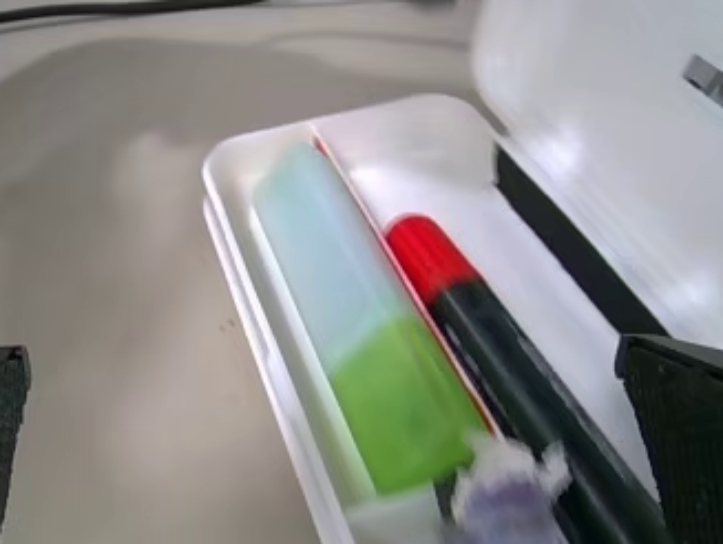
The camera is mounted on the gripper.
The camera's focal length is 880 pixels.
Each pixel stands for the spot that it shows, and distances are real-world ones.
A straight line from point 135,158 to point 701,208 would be fifteen centimetres long.
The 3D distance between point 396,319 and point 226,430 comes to four centimetres.
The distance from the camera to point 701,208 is seventeen centimetres.
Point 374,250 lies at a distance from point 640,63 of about seven centimetres.
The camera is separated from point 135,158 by twenty-five centimetres.
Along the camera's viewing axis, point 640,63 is eighteen centimetres out.
